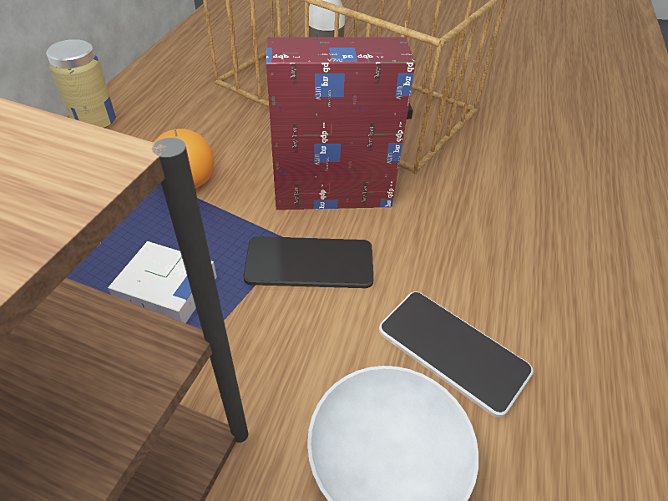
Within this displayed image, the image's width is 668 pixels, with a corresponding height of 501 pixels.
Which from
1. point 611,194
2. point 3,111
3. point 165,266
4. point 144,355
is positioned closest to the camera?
point 3,111

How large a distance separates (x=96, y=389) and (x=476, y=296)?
0.41m

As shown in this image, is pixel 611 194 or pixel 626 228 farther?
pixel 611 194

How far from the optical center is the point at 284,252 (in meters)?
0.60

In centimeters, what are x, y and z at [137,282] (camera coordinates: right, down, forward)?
(-21.0, 3.4, 54.1)

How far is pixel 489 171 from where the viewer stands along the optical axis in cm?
73.8

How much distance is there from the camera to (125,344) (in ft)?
1.09

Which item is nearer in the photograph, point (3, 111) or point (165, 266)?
point (3, 111)

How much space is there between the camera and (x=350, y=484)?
1.413 feet

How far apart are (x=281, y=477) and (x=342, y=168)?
13.94 inches

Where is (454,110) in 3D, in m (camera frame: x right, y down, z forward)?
(0.177, -0.206, 0.744)

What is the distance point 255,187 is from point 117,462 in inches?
18.16

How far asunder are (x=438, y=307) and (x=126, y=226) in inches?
15.56

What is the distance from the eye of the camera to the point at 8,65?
1063 millimetres

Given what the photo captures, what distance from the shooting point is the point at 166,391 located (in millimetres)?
312

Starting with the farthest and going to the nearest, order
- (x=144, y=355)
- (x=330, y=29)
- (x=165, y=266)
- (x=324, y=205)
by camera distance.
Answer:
(x=330, y=29) > (x=324, y=205) > (x=165, y=266) > (x=144, y=355)

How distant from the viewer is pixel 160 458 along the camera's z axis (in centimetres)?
43.4

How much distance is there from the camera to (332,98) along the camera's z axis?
0.55 metres

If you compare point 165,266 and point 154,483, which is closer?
point 154,483

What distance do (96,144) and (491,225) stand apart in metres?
0.53

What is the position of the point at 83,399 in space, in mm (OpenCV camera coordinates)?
(-152, 90, 307)

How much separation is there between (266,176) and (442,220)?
0.823 feet

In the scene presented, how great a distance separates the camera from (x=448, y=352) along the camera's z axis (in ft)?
1.71
